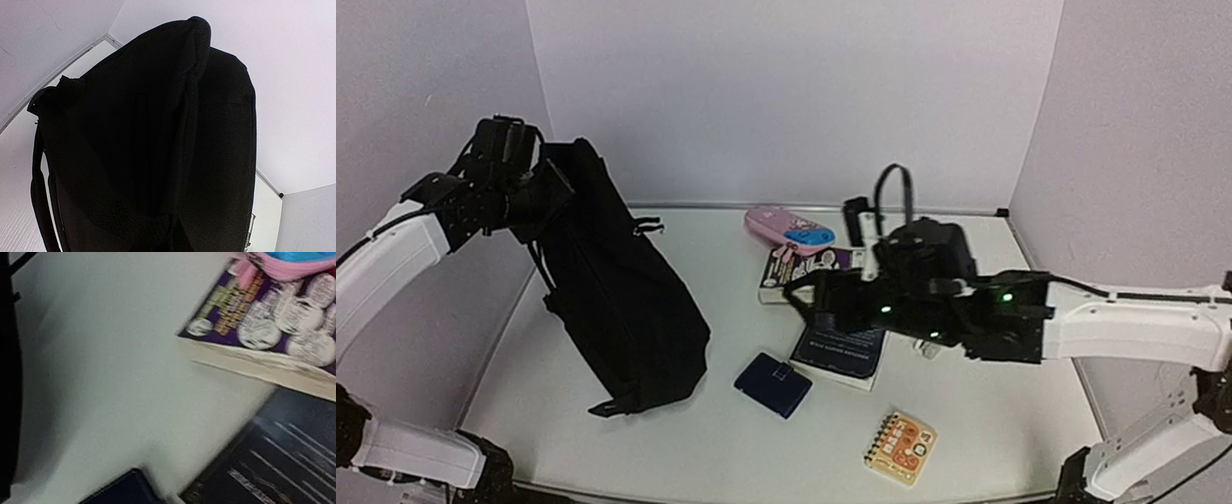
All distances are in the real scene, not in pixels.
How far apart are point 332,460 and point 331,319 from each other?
0.12m

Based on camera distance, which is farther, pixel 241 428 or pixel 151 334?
pixel 151 334

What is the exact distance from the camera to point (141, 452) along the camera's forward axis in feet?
1.21

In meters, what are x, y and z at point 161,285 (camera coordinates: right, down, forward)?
(-0.007, -0.118, 0.476)

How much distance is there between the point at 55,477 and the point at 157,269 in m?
0.29

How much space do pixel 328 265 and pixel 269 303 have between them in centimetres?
7.3

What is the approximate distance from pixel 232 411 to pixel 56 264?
37.8 centimetres

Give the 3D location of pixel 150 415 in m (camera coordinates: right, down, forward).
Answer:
(-0.018, 0.038, 0.387)

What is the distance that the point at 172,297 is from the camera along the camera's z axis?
46.1 centimetres

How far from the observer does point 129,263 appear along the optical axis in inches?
20.29

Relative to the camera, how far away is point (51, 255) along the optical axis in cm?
58.6

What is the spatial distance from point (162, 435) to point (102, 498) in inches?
3.33

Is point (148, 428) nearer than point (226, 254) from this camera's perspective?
Yes

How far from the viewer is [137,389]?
1.334ft

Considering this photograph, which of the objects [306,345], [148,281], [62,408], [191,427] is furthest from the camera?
[148,281]

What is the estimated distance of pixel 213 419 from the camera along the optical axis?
36.7 centimetres

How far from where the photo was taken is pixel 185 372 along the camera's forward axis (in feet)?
1.32

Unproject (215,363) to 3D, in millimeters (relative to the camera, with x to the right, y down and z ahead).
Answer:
(46, -14, 368)

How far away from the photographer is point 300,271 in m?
0.34

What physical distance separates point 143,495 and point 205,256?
1.026 feet

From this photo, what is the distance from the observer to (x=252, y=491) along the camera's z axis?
12.03 inches

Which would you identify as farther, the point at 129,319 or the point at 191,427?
the point at 129,319

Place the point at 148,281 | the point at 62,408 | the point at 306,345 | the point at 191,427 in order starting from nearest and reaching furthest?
the point at 306,345 → the point at 191,427 → the point at 62,408 → the point at 148,281
